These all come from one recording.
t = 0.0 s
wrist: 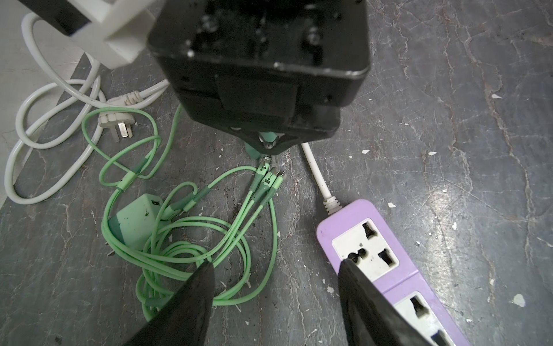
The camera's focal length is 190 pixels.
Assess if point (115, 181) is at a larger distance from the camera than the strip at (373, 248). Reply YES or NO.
YES

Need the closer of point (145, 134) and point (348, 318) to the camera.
point (348, 318)

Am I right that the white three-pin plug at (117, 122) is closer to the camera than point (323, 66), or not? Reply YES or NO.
NO

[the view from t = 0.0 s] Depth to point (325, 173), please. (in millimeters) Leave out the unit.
189

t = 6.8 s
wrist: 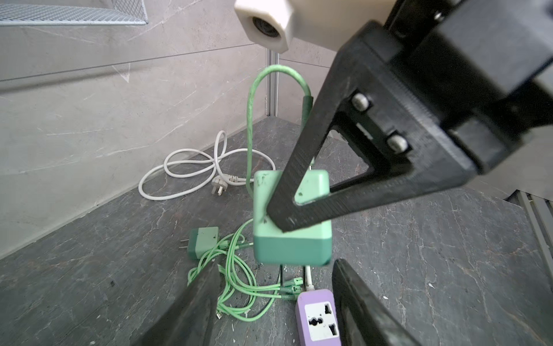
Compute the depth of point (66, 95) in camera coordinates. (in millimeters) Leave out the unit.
323

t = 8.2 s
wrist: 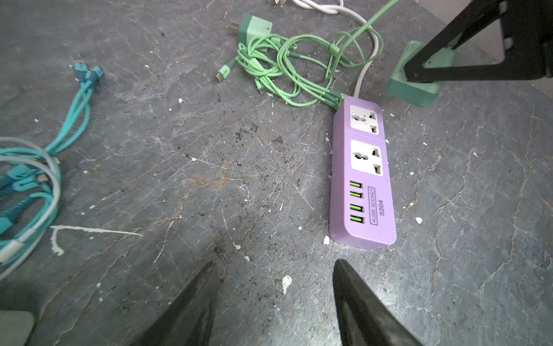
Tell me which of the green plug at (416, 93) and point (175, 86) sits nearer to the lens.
green plug at (416, 93)

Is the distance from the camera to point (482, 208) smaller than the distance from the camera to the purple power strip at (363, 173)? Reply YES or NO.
NO

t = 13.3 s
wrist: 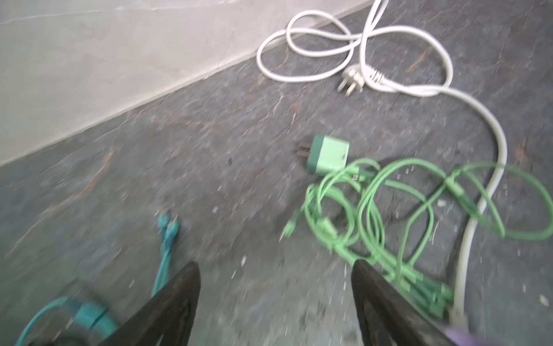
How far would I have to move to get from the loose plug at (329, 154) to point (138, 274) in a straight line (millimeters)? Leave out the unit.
262

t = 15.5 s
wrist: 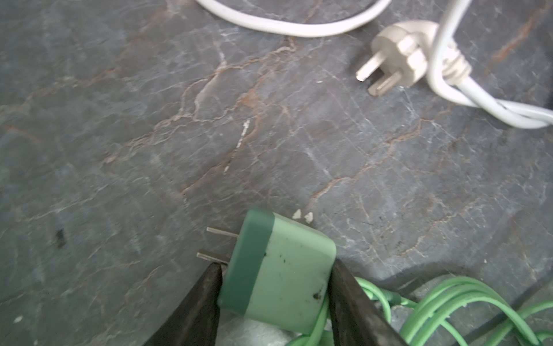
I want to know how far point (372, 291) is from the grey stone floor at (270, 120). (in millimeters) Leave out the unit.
105

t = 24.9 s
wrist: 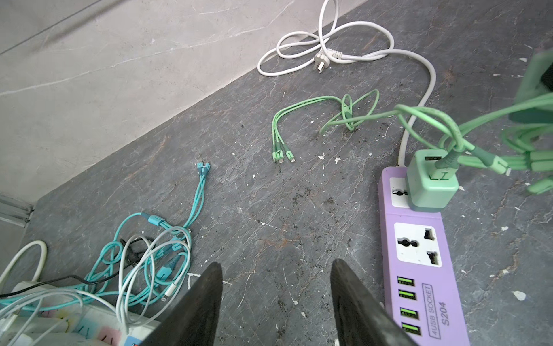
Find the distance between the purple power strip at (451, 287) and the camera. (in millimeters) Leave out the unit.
158

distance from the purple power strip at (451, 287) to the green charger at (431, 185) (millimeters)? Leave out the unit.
79

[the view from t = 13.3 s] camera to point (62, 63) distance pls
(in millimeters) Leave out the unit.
276

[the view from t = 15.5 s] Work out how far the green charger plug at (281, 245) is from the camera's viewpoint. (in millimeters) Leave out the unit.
84

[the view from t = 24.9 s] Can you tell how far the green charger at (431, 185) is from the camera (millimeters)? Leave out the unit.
163

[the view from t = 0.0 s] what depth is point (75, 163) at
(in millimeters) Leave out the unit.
244

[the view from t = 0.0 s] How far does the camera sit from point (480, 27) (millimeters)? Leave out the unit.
201

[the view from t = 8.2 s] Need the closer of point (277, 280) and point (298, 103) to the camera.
point (277, 280)

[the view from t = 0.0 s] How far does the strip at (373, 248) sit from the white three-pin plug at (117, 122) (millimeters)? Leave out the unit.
295

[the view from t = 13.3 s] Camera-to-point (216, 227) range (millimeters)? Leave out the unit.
239

